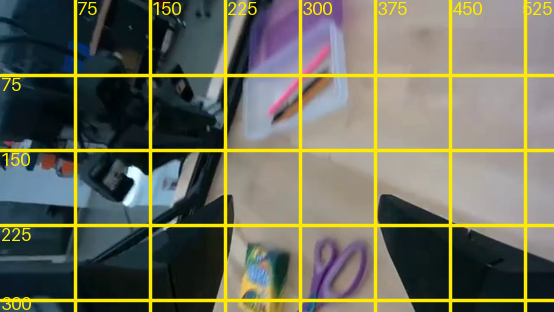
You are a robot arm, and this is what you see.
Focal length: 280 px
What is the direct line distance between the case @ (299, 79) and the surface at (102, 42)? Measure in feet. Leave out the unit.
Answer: 13.2
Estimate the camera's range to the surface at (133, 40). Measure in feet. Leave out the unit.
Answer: 12.1
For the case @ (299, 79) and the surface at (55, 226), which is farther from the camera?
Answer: surface at (55, 226)
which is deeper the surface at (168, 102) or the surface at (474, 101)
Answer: surface at (168, 102)
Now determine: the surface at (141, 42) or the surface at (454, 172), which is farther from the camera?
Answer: surface at (141, 42)
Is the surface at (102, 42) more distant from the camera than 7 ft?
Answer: Yes.
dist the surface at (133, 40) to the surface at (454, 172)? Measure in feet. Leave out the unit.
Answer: 14.2
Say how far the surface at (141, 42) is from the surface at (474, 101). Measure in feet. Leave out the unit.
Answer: 14.1
